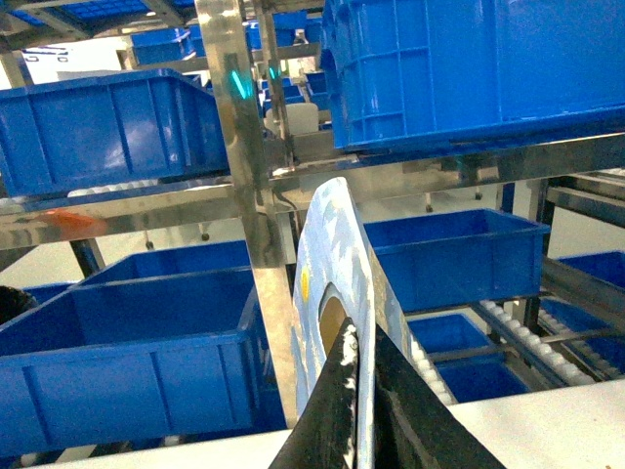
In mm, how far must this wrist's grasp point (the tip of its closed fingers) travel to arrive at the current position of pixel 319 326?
40

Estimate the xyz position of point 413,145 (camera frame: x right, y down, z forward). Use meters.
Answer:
(0.099, -0.104, 0.416)

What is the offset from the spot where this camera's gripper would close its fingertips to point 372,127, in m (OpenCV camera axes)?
(0.044, -0.139, 0.294)

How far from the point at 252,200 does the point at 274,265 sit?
0.077 meters

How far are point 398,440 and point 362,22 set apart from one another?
0.392m

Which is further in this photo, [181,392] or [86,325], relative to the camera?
[86,325]

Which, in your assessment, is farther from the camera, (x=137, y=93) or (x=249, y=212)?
(x=137, y=93)

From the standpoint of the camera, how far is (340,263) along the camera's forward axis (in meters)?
0.108

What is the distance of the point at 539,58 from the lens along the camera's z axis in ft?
1.253

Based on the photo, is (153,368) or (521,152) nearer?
(521,152)

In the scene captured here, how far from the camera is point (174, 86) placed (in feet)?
2.218

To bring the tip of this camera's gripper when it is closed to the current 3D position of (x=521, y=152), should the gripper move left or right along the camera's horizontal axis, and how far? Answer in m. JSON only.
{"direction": "right", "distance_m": 0.196}

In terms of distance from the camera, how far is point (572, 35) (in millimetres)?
379

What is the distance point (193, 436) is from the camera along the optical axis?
2.178ft

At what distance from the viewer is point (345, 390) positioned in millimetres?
72

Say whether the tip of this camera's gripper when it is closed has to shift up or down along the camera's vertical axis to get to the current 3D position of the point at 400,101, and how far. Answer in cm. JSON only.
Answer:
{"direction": "up", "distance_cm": 16.2}

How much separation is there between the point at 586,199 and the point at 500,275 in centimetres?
30.7

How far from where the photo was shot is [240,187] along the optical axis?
400 millimetres

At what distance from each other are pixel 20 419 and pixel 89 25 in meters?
0.895

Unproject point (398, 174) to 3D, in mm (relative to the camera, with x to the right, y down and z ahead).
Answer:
(80, -70, 400)

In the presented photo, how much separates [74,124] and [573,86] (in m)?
0.709

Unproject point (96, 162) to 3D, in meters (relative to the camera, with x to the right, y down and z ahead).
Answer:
(-0.382, -0.138, 0.669)

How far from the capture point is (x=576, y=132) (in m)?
0.422

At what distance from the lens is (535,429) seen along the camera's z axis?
49.9cm

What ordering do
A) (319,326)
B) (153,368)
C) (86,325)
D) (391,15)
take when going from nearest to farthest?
(319,326) < (391,15) < (153,368) < (86,325)

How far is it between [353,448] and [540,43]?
0.441 m

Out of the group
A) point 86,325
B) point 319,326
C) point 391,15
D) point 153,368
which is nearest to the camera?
point 319,326
